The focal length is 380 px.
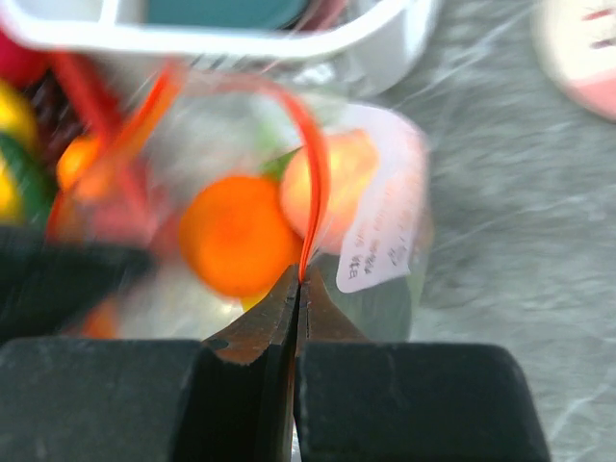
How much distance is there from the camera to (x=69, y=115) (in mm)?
470

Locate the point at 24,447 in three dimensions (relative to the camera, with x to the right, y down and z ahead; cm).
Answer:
(-2.2, 1.7, 2.9)

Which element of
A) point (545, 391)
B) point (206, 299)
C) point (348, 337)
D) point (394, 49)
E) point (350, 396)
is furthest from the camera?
point (206, 299)

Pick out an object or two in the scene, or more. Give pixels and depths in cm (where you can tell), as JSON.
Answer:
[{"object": "white label", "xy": [385, 231], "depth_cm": 17.6}, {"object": "zipper", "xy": [316, 173]}]

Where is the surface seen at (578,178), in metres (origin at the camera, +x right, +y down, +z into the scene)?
(0.232, -0.045, 0.329)

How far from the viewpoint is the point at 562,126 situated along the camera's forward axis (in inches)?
13.16

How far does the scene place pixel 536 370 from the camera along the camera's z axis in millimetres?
333

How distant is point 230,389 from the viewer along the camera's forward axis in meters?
0.05

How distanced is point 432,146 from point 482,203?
7.2 centimetres

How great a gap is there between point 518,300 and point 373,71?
24.0 centimetres

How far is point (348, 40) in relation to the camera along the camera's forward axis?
23.0 centimetres

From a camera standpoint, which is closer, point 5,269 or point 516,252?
point 5,269

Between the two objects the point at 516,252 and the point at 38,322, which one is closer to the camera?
the point at 38,322

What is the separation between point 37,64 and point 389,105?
1.331ft

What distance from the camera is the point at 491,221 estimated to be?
0.35 m

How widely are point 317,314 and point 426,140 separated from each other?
31.5 centimetres

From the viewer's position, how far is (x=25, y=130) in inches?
17.34

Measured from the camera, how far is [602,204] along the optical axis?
323 millimetres
